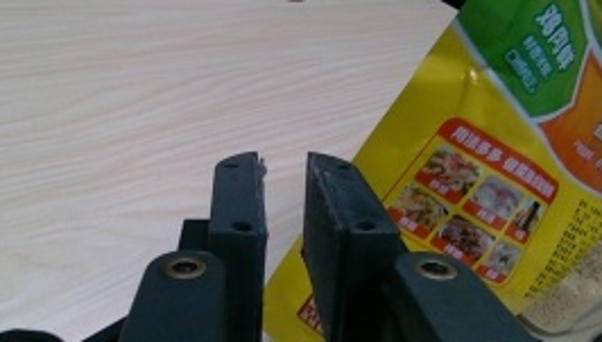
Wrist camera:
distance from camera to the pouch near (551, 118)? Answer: about 15.3 cm
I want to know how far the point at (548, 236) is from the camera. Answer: about 16.0 cm
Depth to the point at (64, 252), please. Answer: about 21.9 cm
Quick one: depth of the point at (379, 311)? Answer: about 8.3 cm
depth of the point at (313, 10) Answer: about 55.5 cm
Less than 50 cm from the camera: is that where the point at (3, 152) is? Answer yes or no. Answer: yes
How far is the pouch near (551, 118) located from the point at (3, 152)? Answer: about 25.9 cm
